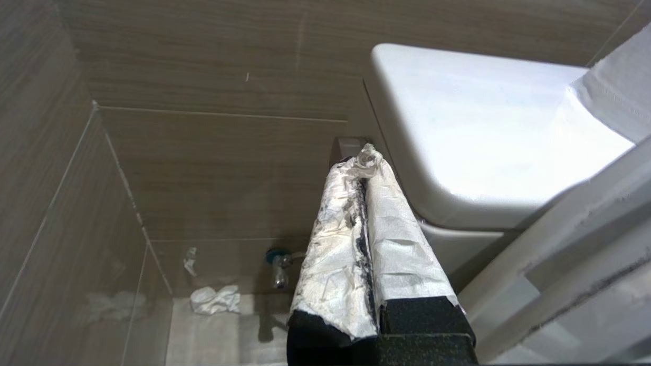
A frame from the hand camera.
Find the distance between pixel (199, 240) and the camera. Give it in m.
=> 0.735
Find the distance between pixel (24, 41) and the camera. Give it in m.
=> 0.351
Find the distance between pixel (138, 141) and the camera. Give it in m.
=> 0.542
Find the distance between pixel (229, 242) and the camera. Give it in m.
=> 0.754
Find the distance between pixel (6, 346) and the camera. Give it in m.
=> 0.321
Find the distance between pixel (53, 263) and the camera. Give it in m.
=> 0.397
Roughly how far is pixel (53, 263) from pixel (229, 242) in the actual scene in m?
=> 0.374
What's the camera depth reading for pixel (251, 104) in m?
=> 0.517
